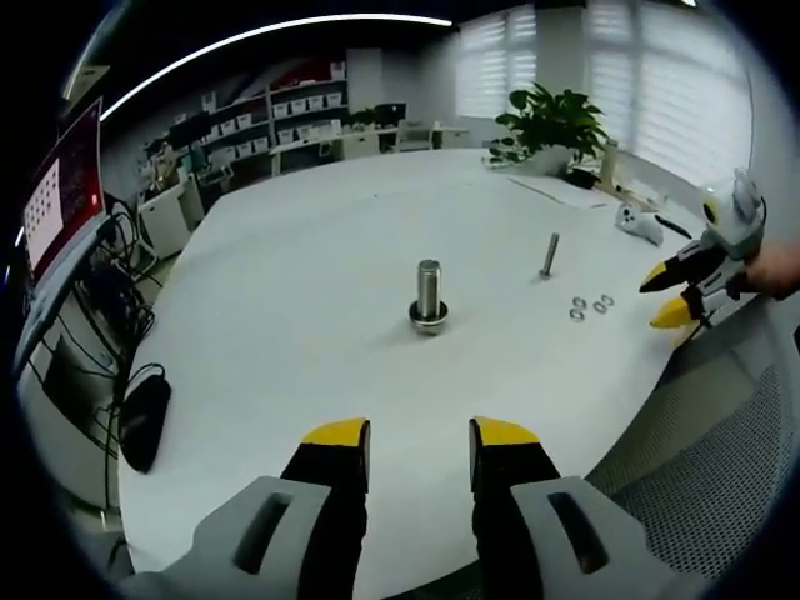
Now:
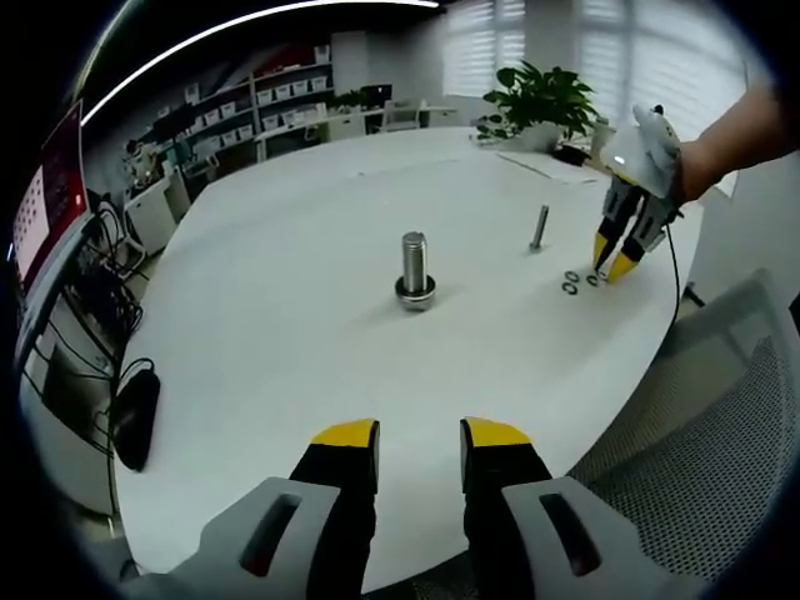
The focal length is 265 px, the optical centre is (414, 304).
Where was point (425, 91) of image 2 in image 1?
[438, 111]
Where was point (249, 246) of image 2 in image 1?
[264, 262]
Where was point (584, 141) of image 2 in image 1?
[594, 164]
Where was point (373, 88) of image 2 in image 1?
[387, 106]
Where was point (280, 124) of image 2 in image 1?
[295, 138]
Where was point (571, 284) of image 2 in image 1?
[579, 310]
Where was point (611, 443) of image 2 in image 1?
[613, 464]
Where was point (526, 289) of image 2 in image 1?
[535, 315]
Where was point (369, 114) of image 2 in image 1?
[383, 132]
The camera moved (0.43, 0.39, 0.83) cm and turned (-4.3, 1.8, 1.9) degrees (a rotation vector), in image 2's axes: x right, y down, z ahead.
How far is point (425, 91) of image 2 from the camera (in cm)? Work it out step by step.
Match in image 1: (438, 111)
Lens distortion: too large to triangulate
Depth by eye ~ 324.6 cm
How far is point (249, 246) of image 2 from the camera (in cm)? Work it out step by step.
Match in image 1: (264, 262)
Lens distortion: too large to triangulate
Depth by eye ~ 33.8 cm
